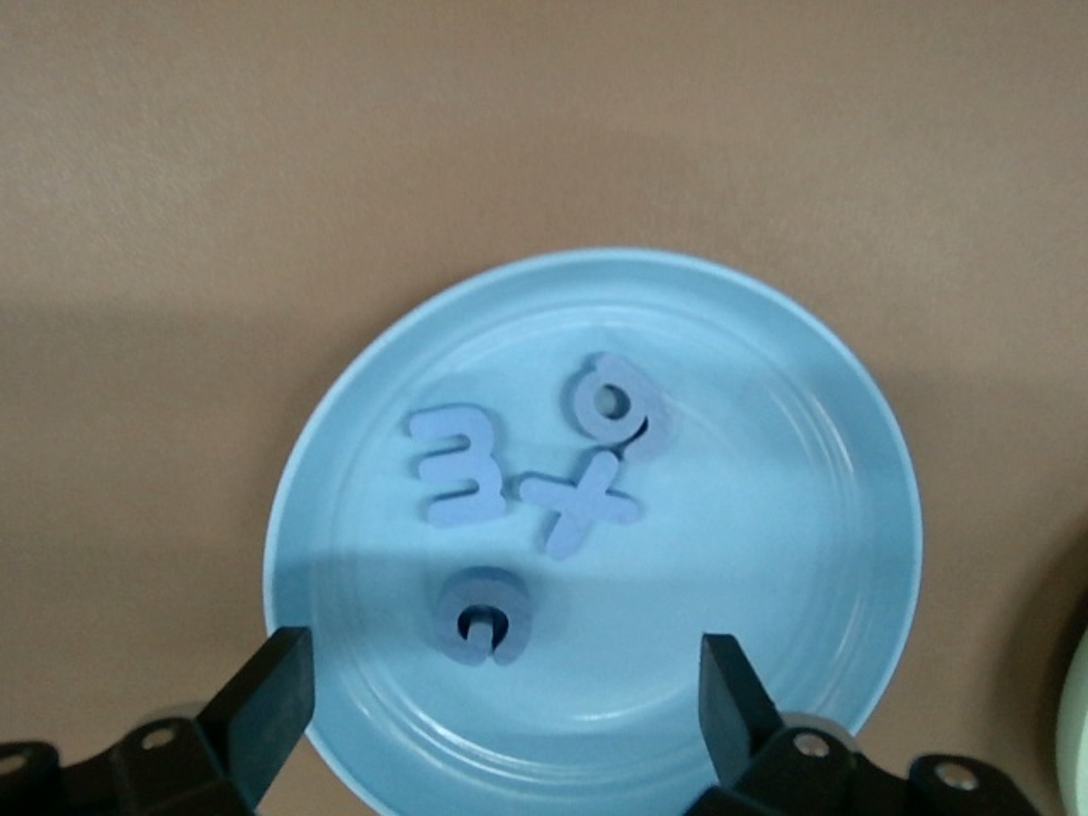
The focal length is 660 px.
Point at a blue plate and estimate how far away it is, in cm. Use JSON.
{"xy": [850, 509], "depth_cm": 21.0}
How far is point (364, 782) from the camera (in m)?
0.198
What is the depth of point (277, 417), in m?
0.201
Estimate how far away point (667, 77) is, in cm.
19.4
